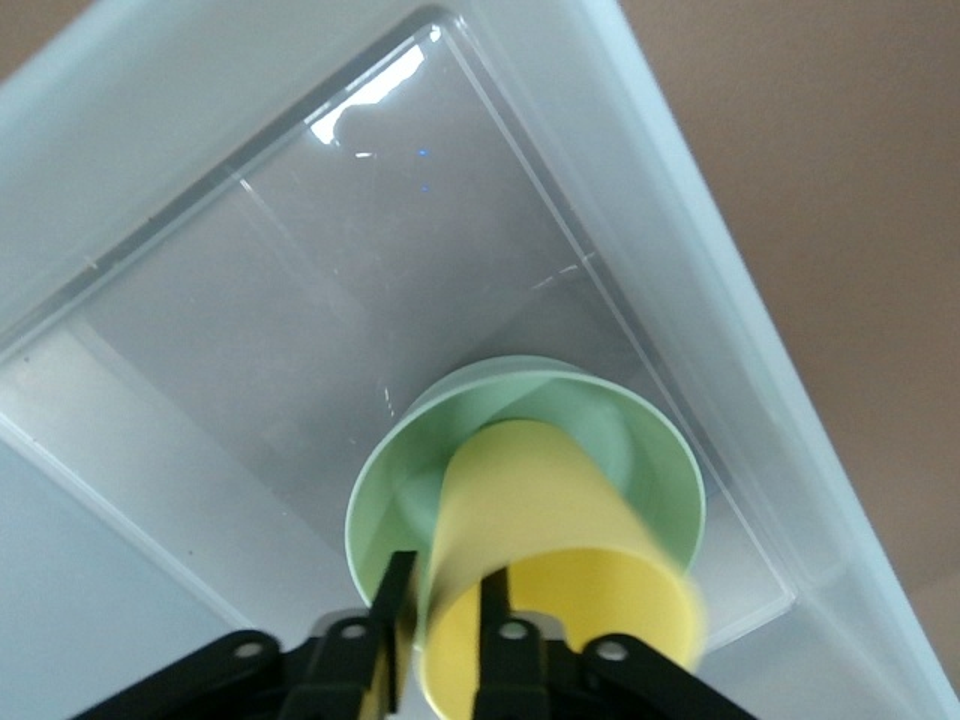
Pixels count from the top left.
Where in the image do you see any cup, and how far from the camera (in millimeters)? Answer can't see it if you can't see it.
(540,540), 140 mm
